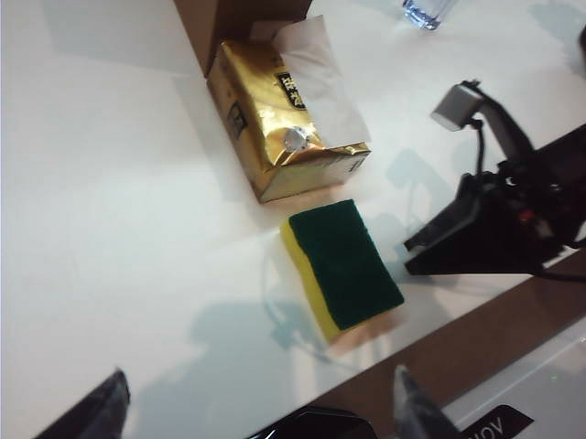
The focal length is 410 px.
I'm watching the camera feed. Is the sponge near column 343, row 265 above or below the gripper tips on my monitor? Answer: The sponge near column 343, row 265 appears above the gripper tips in the picture.
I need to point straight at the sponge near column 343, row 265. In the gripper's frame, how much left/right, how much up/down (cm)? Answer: To center the sponge near column 343, row 265 on the tool axis, the gripper moves 4.3 cm right and 11.9 cm down.
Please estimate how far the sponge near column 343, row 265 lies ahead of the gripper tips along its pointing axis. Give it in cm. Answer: 21.7 cm along the approach axis.
